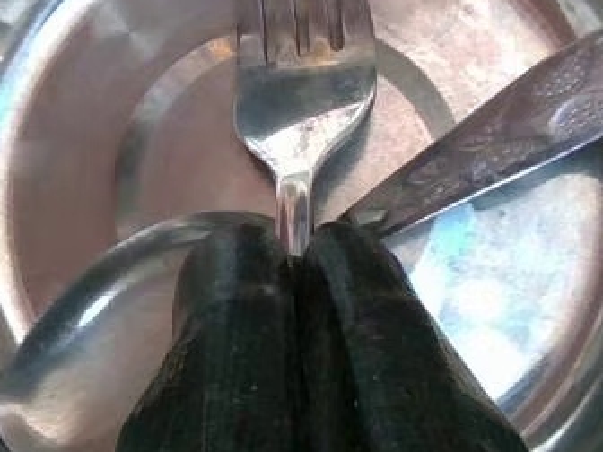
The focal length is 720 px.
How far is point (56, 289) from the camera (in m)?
0.138
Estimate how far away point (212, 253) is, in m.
0.096
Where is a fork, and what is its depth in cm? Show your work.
Location: (297, 49)
Opposite edges: (238, 37), (374, 35)
Apparent size = √((374 - 238)² + (37 - 35)²) = 136 px
Physical size ≈ 2.6 cm
Distance = focal length · physical size / apparent size = 720 · 2.6 / 136 = 13.8 cm
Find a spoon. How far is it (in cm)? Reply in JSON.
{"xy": [78, 381], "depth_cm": 12.2}
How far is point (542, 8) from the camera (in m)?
0.136
